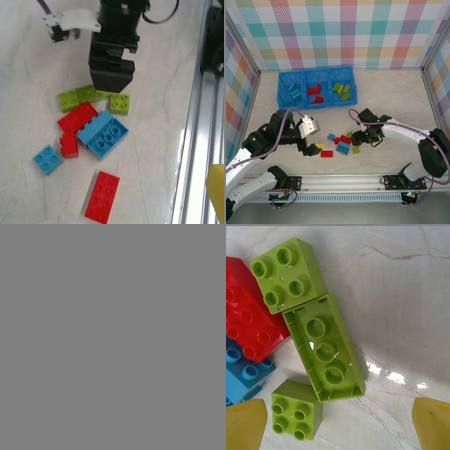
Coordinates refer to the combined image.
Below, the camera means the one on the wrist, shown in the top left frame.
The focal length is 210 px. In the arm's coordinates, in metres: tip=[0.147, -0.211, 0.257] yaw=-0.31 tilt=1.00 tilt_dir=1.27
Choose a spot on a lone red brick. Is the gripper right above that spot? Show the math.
Lone red brick: at (103, 195)
Going straight down, the gripper lands at: (101, 207)
Gap right in the picture ≈ 0.002 m
Gap up in the picture ≈ 0.015 m
Picture right, in the arm's axes = (cos(yaw), sin(yaw)) = (cos(-0.31), sin(-0.31)) = (0.952, -0.305)
Picture up, in the arm's axes = (-sin(yaw), cos(yaw)) = (0.305, 0.952)
Move = gap right × picture right + gap up × picture up = 0.002 × (0.952, -0.305) + 0.015 × (0.305, 0.952) = (0.006, 0.014) m
New position = tip + move = (0.147, -0.211) + (0.006, 0.014) = (0.153, -0.197) m
Length of the move = √(0.006² + 0.014²) = 0.015 m
Lined up (within 0.02 m)? 0.015 < 0.02, so yes
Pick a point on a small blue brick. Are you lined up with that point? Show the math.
Small blue brick: at (48, 159)
Going straight down, the gripper lands at: (101, 207)
Gap right in the picture ≈ -0.081 m
Gap up in the picture ≈ 0.065 m
Picture right, in the arm's axes = (cos(yaw), sin(yaw)) = (cos(-0.31), sin(-0.31)) = (0.952, -0.305)
Picture up, in the arm's axes = (-sin(yaw), cos(yaw)) = (0.305, 0.952)
Move = gap right × picture right + gap up × picture up = -0.081 × (0.952, -0.305) + 0.065 × (0.305, 0.952) = (-0.057, 0.087) m
New position = tip + move = (0.147, -0.211) + (-0.057, 0.087) = (0.090, -0.124) m
Length of the move = √((-0.057)² + 0.087²) = 0.104 m
Lined up (within 0.02 m)? 0.104 ≥ 0.02, so no
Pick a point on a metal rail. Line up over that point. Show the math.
Metal rail: at (210, 128)
Going straight down, the gripper lands at: (101, 207)
Gap right in the picture ≈ 0.189 m
Gap up in the picture ≈ 0.121 m
Picture right, in the arm's axes = (cos(yaw), sin(yaw)) = (cos(-0.31), sin(-0.31)) = (0.952, -0.305)
Picture up, in the arm's axes = (-sin(yaw), cos(yaw)) = (0.305, 0.952)
Move = gap right × picture right + gap up × picture up = 0.189 × (0.952, -0.305) + 0.121 × (0.305, 0.952) = (0.217, 0.058) m
New position = tip + move = (0.147, -0.211) + (0.217, 0.058) = (0.364, -0.153) m
Length of the move = √(0.217² + 0.058²) = 0.225 m
Lined up already (within 0.02 m)? 0.225 ≥ 0.02, so no
